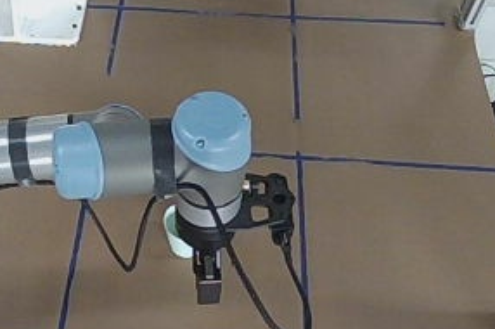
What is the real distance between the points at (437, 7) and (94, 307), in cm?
104.3
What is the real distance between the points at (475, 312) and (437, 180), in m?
0.26
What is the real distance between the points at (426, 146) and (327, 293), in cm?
39.2
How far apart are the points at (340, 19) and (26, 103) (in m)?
0.73
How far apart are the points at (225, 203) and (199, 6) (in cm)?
91.6
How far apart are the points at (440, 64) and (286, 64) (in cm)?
33.5
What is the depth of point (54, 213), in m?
1.16
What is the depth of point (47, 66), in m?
1.37
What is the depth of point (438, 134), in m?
1.27
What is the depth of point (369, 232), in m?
1.15
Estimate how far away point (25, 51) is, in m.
1.40
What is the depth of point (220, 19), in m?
1.46
